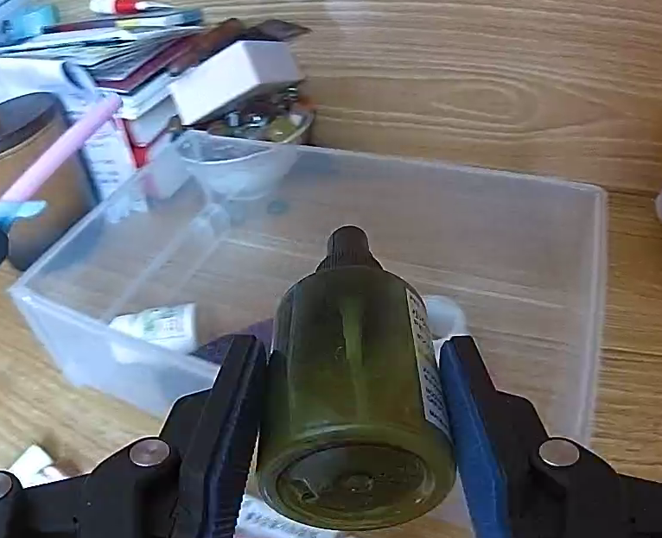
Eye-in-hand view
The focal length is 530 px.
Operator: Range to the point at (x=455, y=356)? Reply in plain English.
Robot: I'd say 10.5 cm.
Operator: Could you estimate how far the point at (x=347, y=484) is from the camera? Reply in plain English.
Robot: 9.6 cm from the camera.
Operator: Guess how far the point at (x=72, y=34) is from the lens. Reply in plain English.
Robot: Roughly 34.7 cm from the viewpoint.
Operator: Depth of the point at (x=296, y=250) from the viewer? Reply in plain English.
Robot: Estimated at 34.7 cm.
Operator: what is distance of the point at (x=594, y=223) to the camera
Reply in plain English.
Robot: Roughly 22.5 cm from the viewpoint.
